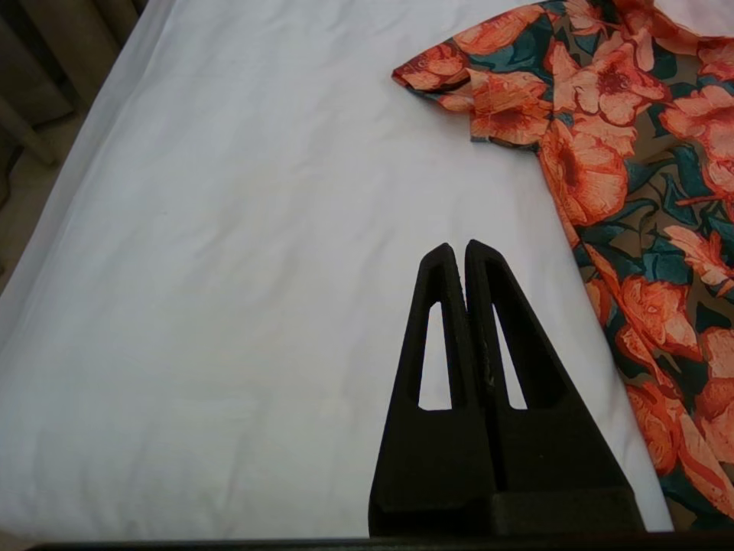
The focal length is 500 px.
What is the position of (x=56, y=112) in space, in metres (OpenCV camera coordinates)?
(-0.716, -0.378, 1.231)

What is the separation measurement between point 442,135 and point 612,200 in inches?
6.17

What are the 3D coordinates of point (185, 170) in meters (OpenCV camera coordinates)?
(-0.153, -0.090, 0.442)

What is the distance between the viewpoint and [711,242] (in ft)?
1.19

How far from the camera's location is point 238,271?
0.39 metres

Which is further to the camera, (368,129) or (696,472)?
(368,129)

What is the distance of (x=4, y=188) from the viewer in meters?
1.10

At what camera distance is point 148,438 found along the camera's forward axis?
13.37 inches

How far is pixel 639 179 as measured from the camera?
1.269 ft

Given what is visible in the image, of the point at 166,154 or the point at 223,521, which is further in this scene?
the point at 166,154

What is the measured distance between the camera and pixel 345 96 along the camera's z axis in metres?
0.47

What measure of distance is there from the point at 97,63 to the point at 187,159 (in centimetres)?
94.1

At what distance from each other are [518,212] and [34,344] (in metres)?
0.37

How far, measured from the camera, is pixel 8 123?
1062 mm

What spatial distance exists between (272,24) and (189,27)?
0.09 meters

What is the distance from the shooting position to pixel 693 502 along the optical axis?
28.5 cm

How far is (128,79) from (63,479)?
14.17 inches

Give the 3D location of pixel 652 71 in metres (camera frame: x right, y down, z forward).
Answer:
(0.284, -0.203, 0.467)

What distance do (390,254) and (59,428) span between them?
0.834ft

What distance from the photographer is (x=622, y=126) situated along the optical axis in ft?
1.42
